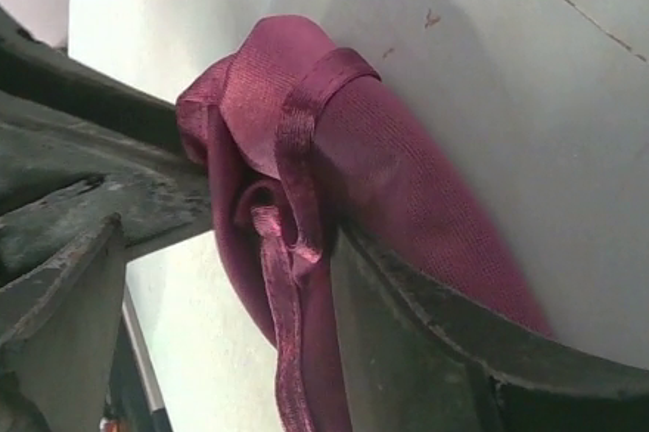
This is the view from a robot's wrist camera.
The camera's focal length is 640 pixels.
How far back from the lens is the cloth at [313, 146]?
Roughly 12.6 cm.

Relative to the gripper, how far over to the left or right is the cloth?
Right 1.7 cm.

